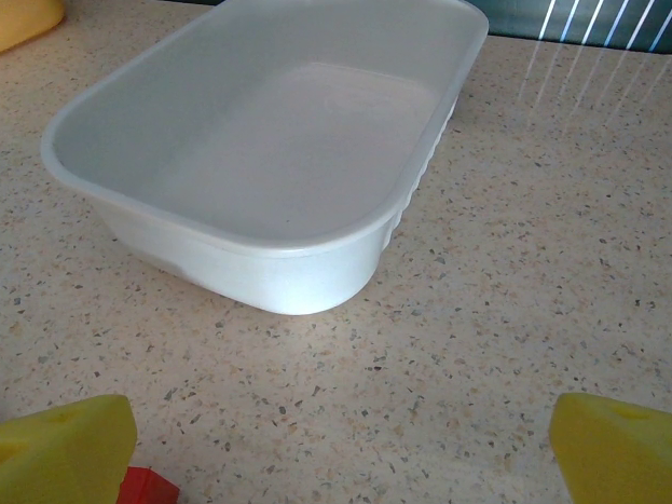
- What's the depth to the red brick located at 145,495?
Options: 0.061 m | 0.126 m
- 0.126 m
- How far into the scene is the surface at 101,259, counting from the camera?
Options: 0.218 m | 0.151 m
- 0.218 m
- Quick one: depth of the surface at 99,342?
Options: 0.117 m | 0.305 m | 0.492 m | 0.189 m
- 0.189 m
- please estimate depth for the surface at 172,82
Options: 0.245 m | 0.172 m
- 0.245 m
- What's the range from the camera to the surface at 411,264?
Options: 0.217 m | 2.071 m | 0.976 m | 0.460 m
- 0.217 m
